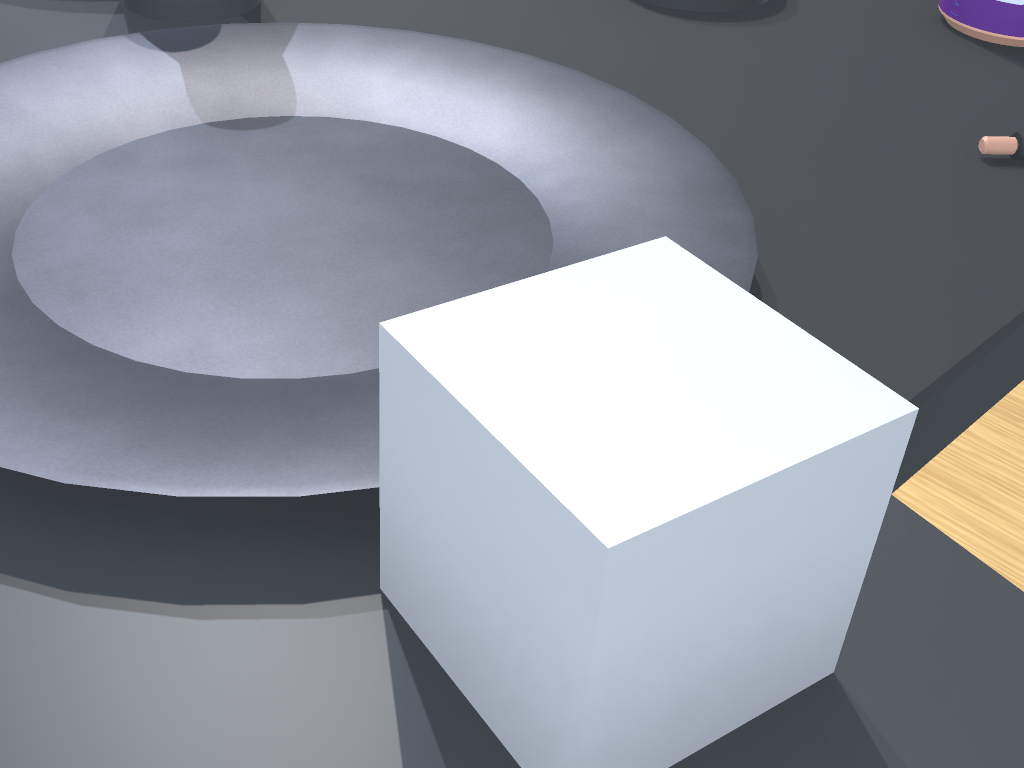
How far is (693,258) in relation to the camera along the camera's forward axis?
0.206 m

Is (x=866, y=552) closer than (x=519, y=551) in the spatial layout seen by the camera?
No

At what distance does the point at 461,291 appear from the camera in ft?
0.960

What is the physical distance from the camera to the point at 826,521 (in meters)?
0.177

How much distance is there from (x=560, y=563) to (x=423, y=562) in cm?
4.4

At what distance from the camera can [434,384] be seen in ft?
0.573

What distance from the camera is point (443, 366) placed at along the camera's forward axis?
0.579ft

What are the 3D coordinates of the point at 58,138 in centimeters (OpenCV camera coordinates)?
(-12.5, -6.8, 33.8)

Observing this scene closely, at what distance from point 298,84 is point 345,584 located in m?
0.206

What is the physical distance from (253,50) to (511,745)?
267 millimetres

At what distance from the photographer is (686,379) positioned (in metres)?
0.177

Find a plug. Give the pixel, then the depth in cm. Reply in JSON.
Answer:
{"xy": [1004, 145], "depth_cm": 37.9}

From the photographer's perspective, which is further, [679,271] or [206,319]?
[206,319]

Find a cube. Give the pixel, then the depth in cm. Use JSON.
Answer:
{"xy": [627, 503], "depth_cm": 15.5}

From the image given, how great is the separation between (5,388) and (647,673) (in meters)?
0.142

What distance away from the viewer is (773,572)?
17.6cm

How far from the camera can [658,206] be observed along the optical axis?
0.318 metres

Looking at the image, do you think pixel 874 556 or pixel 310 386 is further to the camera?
pixel 310 386

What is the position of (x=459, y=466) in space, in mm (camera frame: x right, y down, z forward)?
(-8, 12, 176)
